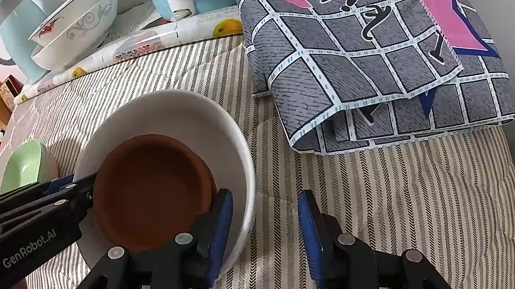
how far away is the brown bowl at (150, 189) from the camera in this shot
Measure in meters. 0.11 m
